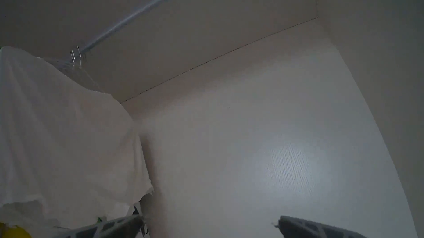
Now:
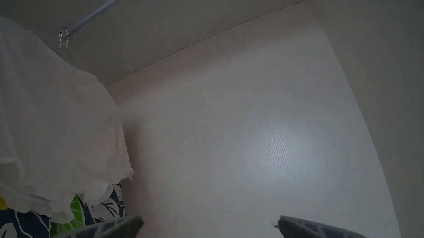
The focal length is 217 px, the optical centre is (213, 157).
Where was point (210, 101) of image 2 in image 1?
[222, 118]
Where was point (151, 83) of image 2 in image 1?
[162, 100]
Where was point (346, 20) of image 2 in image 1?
[358, 37]
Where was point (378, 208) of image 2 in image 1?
[394, 225]
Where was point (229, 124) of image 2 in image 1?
[241, 141]
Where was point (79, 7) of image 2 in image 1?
[92, 26]
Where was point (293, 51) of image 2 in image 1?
[304, 67]
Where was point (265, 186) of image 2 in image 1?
[279, 204]
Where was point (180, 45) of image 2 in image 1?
[191, 63]
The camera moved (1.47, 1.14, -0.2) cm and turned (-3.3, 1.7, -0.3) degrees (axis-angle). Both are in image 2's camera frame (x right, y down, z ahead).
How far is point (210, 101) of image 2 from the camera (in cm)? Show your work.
In image 1: (222, 118)
Lens distortion: small
Without the rotation = (222, 118) rotated by (3.3, -1.7, 0.3) degrees = (216, 105)
Shift in x = 216 - 210 = 6 px, too small to triangulate
Estimated depth: about 59.0 cm
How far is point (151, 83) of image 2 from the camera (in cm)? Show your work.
In image 1: (162, 100)
Lens distortion: small
Without the rotation = (162, 100) rotated by (3.3, -1.7, 0.3) degrees = (155, 86)
Shift in x = 155 - 151 = 4 px, too small to triangulate
Estimated depth: about 68.7 cm
